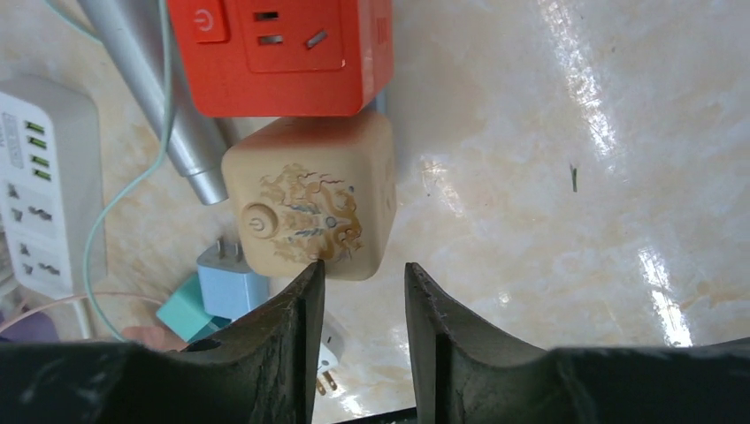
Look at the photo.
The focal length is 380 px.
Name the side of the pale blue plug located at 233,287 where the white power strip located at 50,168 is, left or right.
left
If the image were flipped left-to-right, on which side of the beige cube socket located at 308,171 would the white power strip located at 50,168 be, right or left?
right
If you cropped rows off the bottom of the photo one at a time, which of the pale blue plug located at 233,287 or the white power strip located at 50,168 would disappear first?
the pale blue plug
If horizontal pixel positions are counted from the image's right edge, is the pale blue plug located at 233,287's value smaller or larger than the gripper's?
larger
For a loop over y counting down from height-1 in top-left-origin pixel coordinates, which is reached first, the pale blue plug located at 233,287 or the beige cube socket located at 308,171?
the pale blue plug
